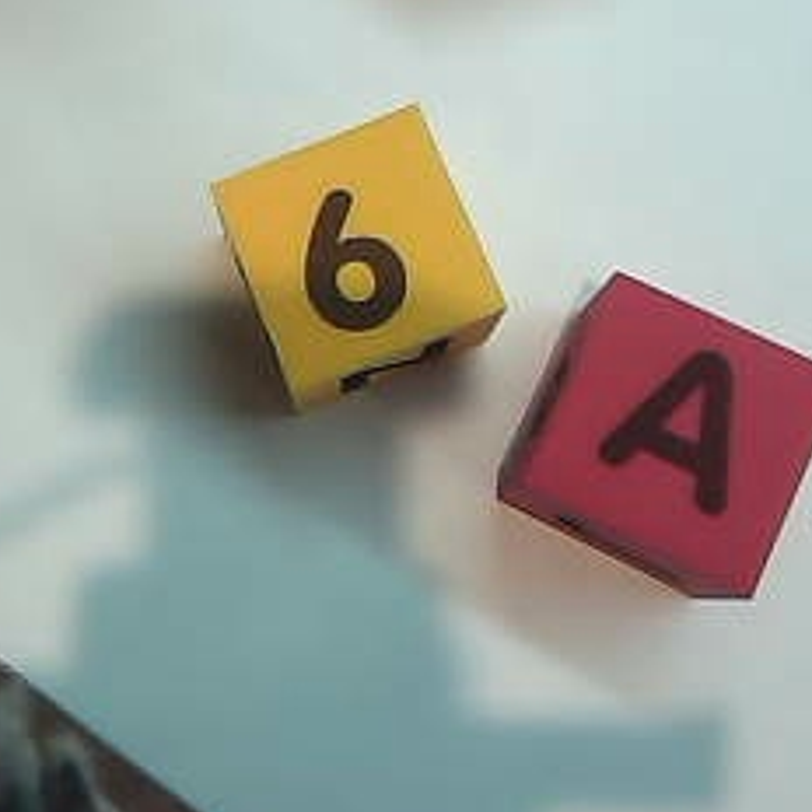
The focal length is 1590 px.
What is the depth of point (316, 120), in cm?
40.6
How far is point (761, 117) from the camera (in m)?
0.40
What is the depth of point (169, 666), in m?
0.38
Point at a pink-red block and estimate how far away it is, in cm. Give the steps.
Pixel: (670, 439)
Endpoints: (551, 382), (792, 496)
Apparent span = √((792 - 551)² + (496 - 382)²) = 267 px
True span ≈ 5.2 cm
Distance = focal length × true span / apparent span = 1590 × 5.2 / 267 = 31.0 cm
